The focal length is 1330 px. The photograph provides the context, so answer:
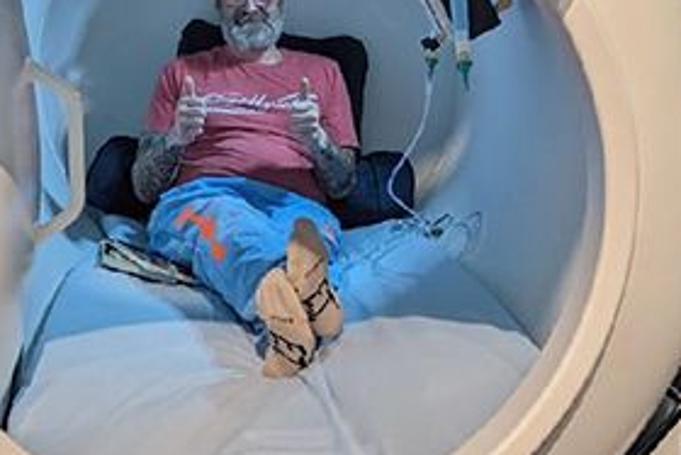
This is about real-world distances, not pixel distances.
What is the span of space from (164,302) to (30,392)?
361mm

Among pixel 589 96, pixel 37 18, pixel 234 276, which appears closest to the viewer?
pixel 589 96

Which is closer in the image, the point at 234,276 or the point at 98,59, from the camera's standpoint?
the point at 234,276

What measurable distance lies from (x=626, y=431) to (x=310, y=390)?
1.35ft

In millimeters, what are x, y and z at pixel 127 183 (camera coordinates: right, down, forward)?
(-341, -70, 2120)

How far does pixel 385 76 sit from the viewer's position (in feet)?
7.31

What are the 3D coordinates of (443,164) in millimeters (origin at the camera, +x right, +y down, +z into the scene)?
(161, -99, 2110)

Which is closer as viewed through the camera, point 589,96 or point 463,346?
point 589,96

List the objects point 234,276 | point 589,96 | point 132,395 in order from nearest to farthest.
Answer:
point 589,96, point 132,395, point 234,276

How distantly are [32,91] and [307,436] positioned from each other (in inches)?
23.4

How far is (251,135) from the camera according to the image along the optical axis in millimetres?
2047

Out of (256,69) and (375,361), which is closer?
(375,361)

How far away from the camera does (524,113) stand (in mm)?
1696

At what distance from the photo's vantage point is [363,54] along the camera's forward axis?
2.20m

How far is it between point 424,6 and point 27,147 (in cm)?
76

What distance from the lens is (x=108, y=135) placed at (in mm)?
2184

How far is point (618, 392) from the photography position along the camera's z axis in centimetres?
118

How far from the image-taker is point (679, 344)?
1208 mm

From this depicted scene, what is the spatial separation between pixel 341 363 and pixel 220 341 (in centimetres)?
18

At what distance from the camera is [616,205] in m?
1.14

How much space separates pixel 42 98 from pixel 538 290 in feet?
2.79

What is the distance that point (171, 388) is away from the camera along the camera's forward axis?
1.49 meters

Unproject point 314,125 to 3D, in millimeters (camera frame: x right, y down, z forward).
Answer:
(-38, -151, 1971)
